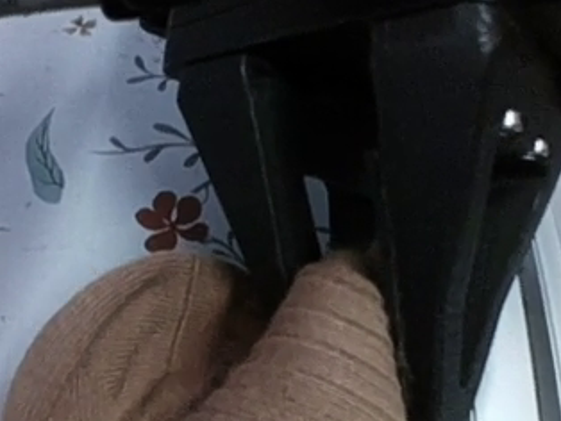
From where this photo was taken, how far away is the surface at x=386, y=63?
9.0 cm
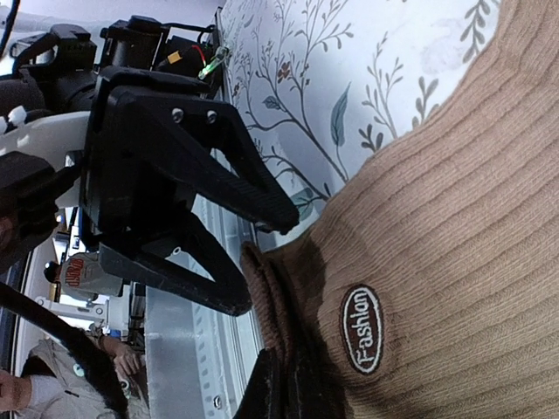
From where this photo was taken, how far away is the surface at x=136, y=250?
13.0 cm
